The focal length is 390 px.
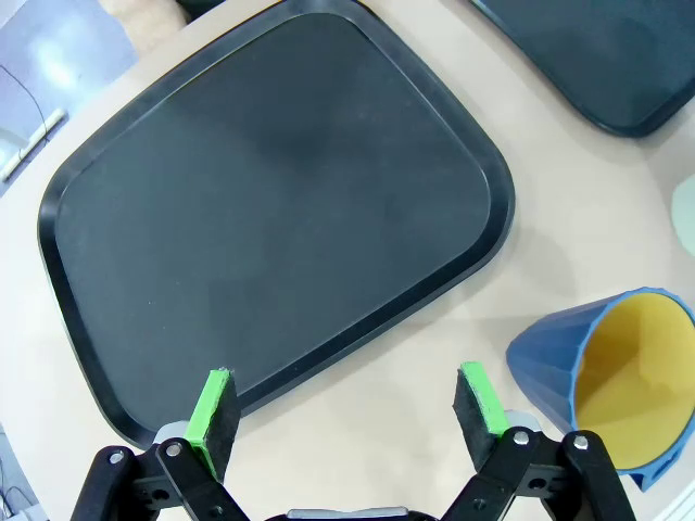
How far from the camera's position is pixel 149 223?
276 mm

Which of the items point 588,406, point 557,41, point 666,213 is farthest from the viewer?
point 557,41

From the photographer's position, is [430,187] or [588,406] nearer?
[588,406]

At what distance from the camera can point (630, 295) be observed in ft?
0.415

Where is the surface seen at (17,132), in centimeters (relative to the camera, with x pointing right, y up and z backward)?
(-164.9, 67.8, -139.0)

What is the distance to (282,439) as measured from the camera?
9.83 inches

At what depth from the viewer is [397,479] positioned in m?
0.238

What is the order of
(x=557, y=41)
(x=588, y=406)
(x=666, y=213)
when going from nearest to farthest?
(x=588, y=406) → (x=666, y=213) → (x=557, y=41)

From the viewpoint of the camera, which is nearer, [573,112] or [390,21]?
[573,112]

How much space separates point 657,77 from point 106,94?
20.45 inches

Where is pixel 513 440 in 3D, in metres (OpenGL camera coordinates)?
(0.044, -0.045, -0.089)

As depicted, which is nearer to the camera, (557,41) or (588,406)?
(588,406)

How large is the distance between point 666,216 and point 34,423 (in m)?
0.591

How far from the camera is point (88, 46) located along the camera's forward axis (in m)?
1.390

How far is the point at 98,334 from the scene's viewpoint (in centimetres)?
27.0

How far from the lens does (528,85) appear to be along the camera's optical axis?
261 millimetres

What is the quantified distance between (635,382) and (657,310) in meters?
0.047

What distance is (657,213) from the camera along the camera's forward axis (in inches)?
9.36

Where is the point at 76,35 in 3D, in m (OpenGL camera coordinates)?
(-1.381, 1.192, -1.412)

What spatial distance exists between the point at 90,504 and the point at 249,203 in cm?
22.7

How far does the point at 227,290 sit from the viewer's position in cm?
26.2

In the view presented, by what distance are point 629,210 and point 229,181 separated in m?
0.301

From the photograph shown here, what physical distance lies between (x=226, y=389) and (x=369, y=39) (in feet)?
0.901
